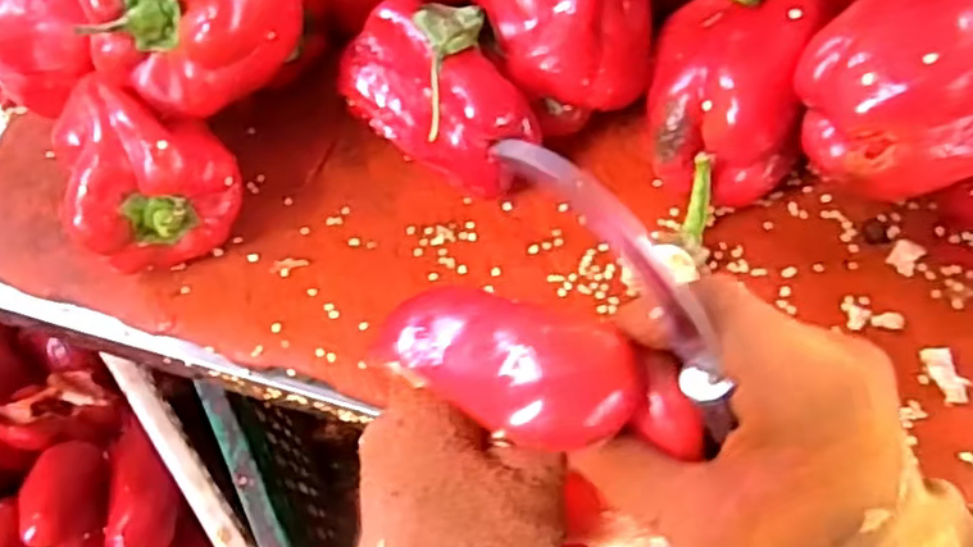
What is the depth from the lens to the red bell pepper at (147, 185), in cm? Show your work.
Opposite edges: (119, 85), (119, 270)
Real size parallel to the image plane: about 9.2 cm
Apparent size = 270 - 85 = 185 px
Focal length: about 810 px
Distance from the camera = focal length * real size / apparent size = 810 * 9.2 / 185 = 40.3 cm
